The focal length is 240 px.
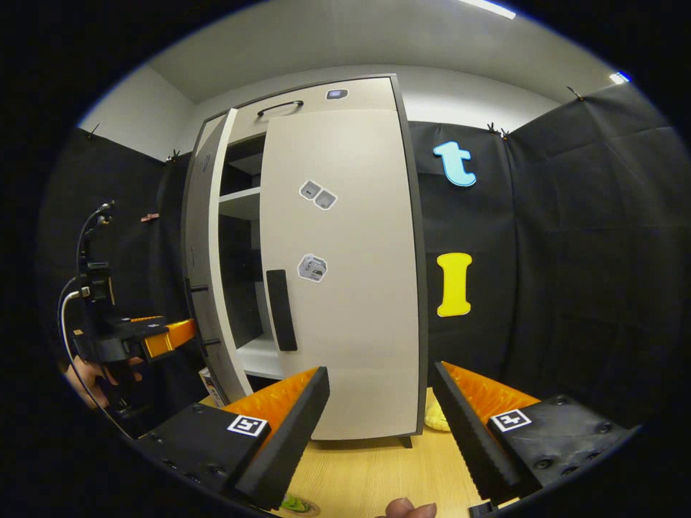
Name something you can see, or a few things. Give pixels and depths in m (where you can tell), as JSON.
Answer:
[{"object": "cabinet", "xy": [315, 97], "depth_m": 0.414}, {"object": "wooden table", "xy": [373, 475]}, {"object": "shelves", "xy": [240, 208], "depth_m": 0.561}]

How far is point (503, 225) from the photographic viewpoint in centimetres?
96.8

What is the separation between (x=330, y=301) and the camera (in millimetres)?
378

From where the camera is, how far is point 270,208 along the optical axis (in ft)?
1.271

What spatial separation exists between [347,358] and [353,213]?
288 mm

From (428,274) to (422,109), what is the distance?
113.3 cm

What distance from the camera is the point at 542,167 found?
0.701m

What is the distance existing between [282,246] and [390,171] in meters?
0.237

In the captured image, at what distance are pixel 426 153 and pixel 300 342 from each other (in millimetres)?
1115

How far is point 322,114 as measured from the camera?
0.384m

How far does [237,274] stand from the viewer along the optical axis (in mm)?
660

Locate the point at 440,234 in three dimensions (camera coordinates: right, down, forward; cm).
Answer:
(44.3, -13.6, 101.4)

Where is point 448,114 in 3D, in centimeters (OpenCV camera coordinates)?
(59.5, -102.9, 105.1)

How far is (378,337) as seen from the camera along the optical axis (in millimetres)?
372

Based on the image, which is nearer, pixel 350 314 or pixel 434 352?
pixel 350 314

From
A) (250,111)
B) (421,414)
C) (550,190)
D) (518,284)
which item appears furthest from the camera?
(518,284)

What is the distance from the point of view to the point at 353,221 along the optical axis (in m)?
0.375

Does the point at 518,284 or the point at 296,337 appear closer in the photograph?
the point at 296,337
